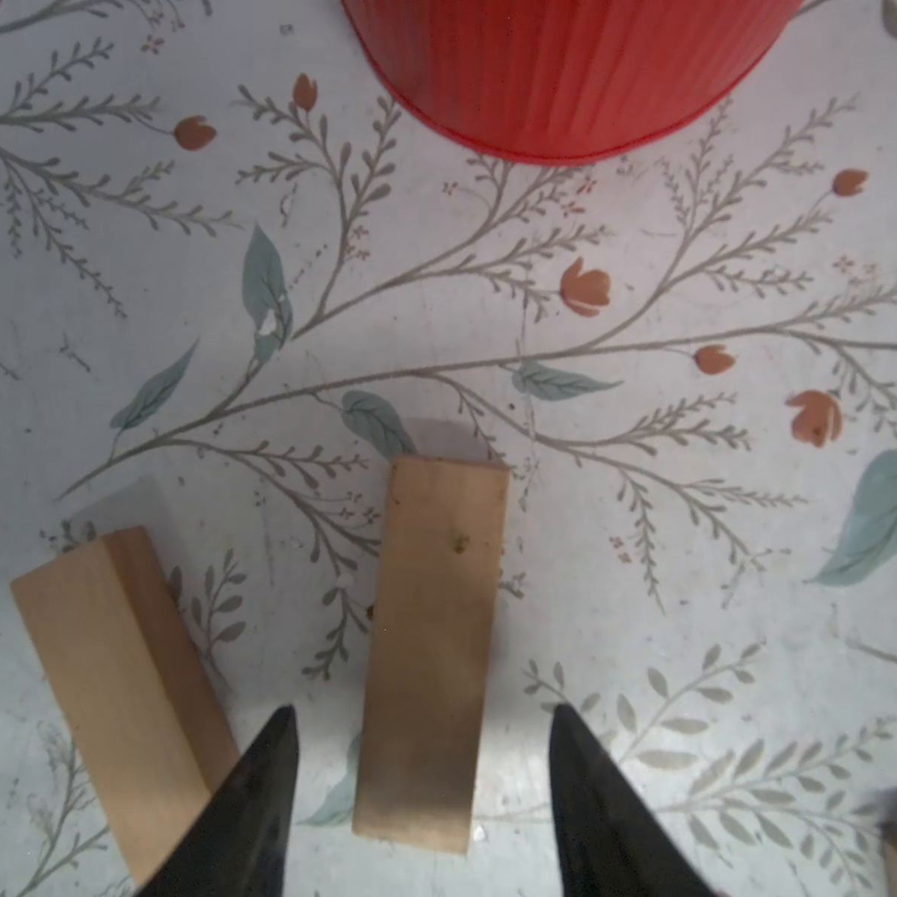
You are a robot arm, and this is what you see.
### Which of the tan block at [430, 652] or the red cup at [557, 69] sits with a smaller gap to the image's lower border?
the tan block

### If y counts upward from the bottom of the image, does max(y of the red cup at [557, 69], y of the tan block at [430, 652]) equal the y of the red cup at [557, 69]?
yes

